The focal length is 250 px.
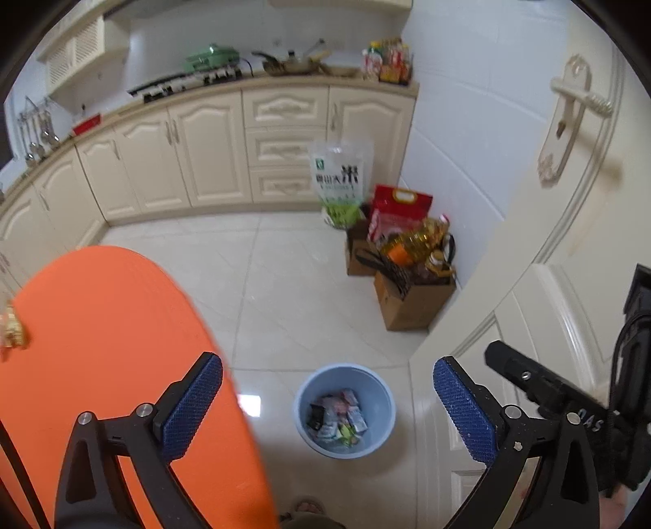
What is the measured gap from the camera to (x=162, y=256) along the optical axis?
1210mm

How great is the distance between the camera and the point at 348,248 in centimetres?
116.7

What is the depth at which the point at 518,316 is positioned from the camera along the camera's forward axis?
14.65 inches

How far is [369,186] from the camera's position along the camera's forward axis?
1.253 meters

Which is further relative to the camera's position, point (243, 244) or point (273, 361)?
point (243, 244)

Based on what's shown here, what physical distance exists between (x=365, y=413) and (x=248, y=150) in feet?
4.020

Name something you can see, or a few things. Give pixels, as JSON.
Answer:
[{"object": "blue wastebasket", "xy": [381, 397]}, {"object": "orange tabletop", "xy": [102, 346]}]

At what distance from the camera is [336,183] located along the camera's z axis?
3.839 ft

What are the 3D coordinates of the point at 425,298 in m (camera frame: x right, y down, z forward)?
(0.333, 0.043, 0.839)

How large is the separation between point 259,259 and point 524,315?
111.6cm

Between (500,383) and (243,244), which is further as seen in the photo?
(243,244)

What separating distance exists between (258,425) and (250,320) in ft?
1.387

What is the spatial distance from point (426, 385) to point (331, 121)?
1.146m

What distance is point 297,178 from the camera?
4.085 feet

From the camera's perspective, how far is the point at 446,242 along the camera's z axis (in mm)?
822

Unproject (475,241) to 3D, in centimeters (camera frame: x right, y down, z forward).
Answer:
(44.7, -13.4, 68.7)

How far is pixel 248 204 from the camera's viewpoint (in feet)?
4.436

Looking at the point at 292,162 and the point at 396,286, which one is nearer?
the point at 396,286
